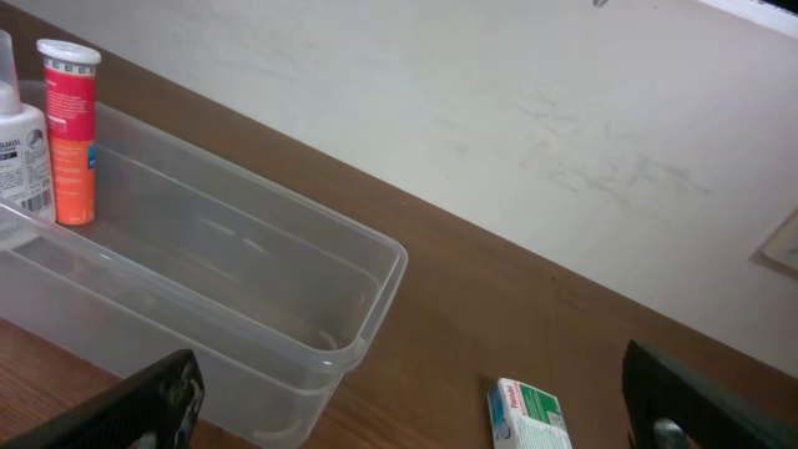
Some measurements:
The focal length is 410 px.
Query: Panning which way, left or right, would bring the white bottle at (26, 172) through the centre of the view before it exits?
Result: left
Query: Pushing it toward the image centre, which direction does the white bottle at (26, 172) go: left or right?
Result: right
